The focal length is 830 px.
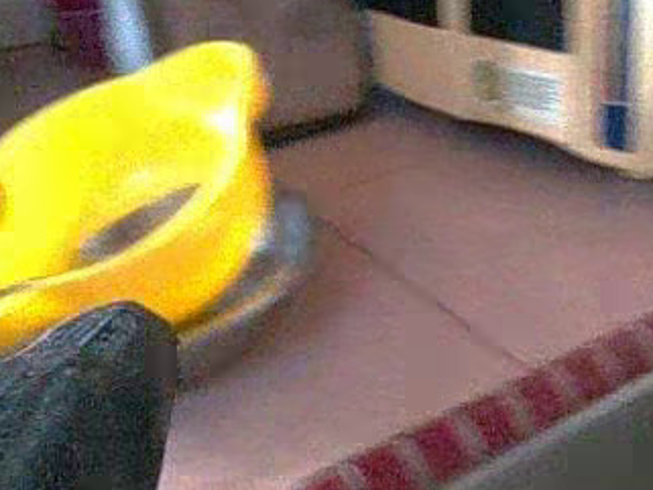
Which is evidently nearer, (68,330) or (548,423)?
(68,330)

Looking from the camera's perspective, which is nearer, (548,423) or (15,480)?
(15,480)

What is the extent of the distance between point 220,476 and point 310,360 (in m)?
0.060

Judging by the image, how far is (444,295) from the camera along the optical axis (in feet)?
1.028

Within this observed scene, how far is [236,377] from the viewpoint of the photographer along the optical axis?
0.286 meters

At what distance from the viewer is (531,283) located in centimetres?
31.0

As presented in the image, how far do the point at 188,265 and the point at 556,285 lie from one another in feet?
0.448

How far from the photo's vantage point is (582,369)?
0.861 ft

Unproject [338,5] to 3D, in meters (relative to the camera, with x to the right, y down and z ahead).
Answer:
(0.007, -0.131, 0.462)

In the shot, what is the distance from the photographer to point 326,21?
1.512 ft

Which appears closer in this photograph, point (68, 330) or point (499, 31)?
point (68, 330)

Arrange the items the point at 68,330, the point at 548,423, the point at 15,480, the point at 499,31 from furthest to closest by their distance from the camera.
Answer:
1. the point at 499,31
2. the point at 548,423
3. the point at 68,330
4. the point at 15,480

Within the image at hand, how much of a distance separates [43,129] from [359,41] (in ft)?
0.670

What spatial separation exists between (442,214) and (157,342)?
0.288 metres

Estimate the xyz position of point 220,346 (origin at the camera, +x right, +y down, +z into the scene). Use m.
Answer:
(-0.034, 0.034, 0.270)

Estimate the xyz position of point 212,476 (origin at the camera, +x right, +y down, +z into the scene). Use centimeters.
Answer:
(-3.4, 6.9, 24.3)

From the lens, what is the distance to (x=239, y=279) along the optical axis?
0.959ft

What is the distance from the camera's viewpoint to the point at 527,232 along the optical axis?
1.136ft

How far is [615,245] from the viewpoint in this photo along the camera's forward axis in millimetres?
326

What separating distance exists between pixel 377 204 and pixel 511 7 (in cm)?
10.8

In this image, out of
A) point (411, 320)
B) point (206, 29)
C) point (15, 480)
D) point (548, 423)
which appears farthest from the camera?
point (206, 29)

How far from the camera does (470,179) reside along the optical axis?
1.322 feet

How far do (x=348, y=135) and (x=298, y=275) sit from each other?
0.208 m
